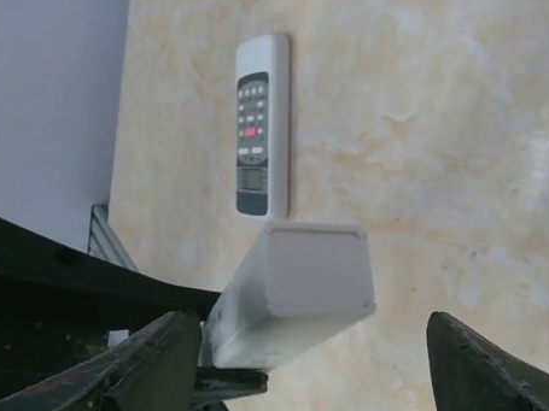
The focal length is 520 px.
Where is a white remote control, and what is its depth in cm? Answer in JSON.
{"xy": [263, 53], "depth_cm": 36.6}
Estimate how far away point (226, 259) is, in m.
0.464
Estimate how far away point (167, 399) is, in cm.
11.9
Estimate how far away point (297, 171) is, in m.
0.373
